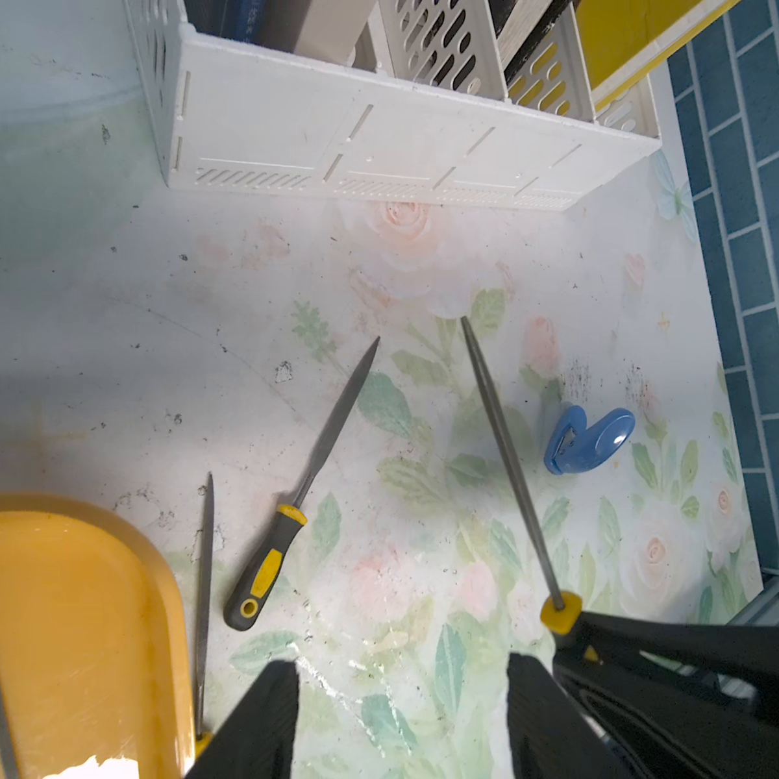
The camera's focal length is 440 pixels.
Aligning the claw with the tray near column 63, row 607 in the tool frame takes 146 mm to the left and 65 mm down.
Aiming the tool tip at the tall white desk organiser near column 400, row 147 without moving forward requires 1 mm to the left and 104 mm up.
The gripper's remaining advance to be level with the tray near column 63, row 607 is 71 mm.
